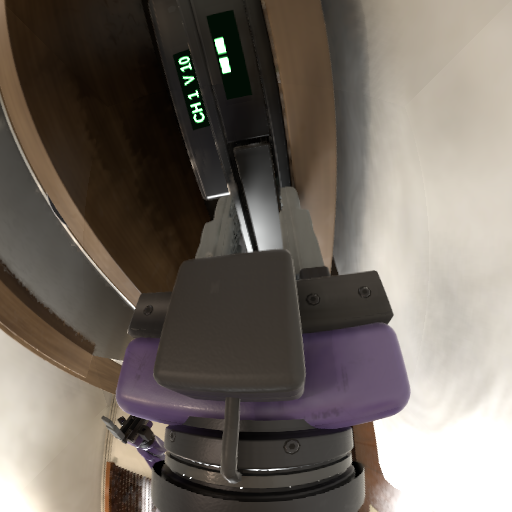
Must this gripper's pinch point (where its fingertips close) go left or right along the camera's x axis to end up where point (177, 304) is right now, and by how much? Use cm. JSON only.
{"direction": "left", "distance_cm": 2.1}

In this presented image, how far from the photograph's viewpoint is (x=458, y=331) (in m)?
0.06

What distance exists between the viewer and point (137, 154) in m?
0.24

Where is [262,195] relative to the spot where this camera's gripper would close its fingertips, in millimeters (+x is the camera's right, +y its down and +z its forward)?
(2, -10, 2)

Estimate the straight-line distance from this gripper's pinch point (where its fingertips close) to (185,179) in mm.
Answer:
305

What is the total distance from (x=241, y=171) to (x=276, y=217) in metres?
0.05

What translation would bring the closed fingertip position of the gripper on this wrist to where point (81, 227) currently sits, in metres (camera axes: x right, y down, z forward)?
(-0.166, 0.008, 0.006)

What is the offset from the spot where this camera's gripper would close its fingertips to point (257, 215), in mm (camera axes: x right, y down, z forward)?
(-1, 3, 15)

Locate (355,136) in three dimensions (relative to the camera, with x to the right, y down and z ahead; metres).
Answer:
(0.076, -0.092, 0.140)

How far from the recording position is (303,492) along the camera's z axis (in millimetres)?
28

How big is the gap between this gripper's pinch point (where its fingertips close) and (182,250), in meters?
0.24

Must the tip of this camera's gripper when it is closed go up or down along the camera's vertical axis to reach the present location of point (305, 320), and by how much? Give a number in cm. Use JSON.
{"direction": "down", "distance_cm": 5.4}

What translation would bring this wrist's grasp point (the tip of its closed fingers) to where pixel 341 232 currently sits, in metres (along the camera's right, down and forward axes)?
(0.106, 0.005, 0.110)

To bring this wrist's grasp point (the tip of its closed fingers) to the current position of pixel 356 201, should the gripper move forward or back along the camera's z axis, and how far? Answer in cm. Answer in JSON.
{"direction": "forward", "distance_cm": 2.1}

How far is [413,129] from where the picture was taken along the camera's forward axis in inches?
2.74

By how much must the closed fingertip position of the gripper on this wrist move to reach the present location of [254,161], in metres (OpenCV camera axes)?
(-0.003, -0.028, -0.017)

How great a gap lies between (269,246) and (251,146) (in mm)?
89

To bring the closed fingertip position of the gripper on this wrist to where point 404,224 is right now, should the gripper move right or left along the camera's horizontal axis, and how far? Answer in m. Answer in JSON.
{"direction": "right", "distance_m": 0.078}

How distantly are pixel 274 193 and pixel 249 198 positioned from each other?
1.9 centimetres

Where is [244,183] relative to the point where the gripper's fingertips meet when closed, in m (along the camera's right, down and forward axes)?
(-0.011, -0.017, -0.005)
